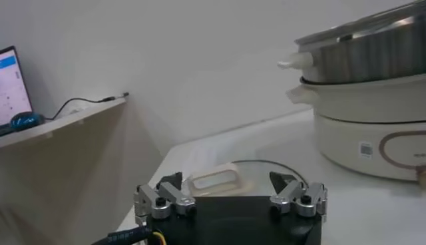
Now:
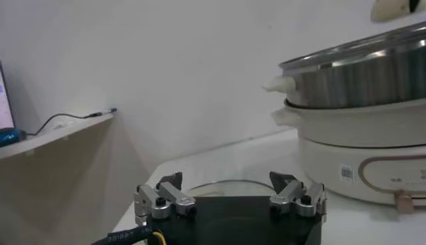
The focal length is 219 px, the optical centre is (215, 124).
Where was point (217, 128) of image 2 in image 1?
[229, 111]
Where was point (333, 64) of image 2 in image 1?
[354, 36]
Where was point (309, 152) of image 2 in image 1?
[326, 130]
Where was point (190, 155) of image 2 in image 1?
[202, 138]
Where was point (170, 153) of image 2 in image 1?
[183, 136]
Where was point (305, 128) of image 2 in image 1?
[322, 106]
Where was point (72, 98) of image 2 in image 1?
[85, 83]
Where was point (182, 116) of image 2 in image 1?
[194, 99]
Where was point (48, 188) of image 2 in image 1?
[67, 170]
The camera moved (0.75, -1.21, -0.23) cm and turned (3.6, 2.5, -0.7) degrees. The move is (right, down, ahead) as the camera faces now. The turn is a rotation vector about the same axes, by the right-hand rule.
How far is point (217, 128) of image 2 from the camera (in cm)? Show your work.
In image 1: (229, 111)
Lens distortion: small
Corrected for the turn = (229, 111) rotated by (-3.6, -2.5, 0.7) degrees = (219, 125)
Shift in y = 125 - 128 = -3 px, too small to triangulate
Estimated depth ≈ 72.4 cm
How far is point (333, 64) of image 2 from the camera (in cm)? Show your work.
In image 1: (354, 36)
Lens distortion: small
Corrected for the turn = (354, 36) rotated by (-3.6, -2.5, 0.7) degrees = (339, 55)
Shift in y = 55 - 64 = -9 px, too small to triangulate
Estimated depth ≈ 27.3 cm
